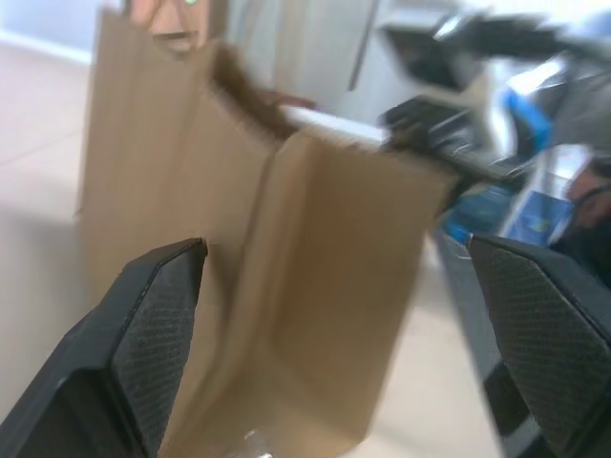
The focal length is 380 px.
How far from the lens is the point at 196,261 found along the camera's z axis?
8.9cm

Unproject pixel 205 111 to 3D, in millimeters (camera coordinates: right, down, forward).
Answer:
(-27, -33, 103)

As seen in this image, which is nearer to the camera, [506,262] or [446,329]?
[506,262]

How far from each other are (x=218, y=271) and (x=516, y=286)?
2.76 inches

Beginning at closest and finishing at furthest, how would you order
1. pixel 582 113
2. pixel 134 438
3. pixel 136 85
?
pixel 134 438, pixel 136 85, pixel 582 113

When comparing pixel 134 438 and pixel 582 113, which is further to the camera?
pixel 582 113

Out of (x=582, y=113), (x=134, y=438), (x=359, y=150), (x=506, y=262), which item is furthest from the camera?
(x=582, y=113)

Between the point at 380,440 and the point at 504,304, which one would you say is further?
the point at 380,440

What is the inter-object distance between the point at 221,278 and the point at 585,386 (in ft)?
0.25

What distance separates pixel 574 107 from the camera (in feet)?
0.73

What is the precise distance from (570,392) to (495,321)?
27 mm

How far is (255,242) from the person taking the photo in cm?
9.1

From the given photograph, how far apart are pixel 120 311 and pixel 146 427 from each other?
0.81 inches

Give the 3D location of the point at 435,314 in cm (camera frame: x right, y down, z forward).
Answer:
(9.1, 5.9, 26.3)

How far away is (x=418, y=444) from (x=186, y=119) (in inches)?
6.57

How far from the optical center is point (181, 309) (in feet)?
0.26

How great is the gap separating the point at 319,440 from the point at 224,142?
0.13 m

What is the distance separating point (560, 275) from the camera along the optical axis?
0.07 m

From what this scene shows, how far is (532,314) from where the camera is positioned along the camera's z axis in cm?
7.3

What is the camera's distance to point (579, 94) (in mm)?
217

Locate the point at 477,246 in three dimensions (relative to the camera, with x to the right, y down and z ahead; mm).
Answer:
(46, 4, 100)

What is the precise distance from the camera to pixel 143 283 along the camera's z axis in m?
0.07

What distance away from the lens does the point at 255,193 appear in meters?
0.09
